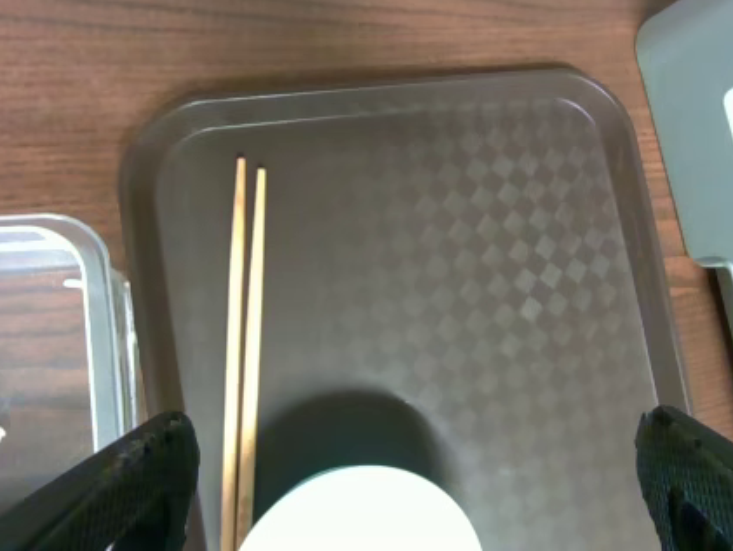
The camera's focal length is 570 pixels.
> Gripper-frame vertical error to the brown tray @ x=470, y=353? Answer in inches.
Down 5.2 in.
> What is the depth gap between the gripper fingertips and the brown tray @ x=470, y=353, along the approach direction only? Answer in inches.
Around 7.6 in.
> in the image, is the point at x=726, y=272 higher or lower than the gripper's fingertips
Higher.
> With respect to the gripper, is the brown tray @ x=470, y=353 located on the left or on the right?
Right.
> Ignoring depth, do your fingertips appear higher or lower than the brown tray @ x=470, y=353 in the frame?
Lower.
